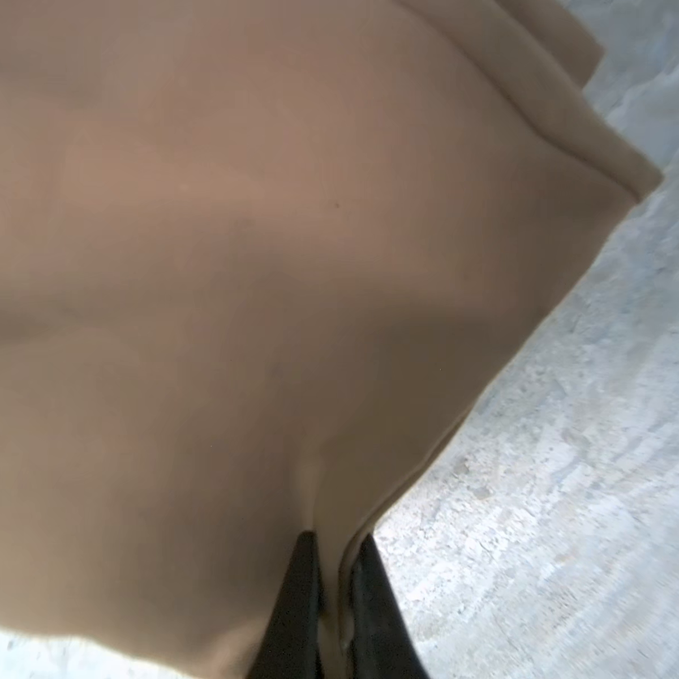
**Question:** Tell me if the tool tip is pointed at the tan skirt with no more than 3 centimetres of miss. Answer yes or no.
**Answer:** No

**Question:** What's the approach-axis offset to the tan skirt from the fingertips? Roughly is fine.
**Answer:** 3 centimetres

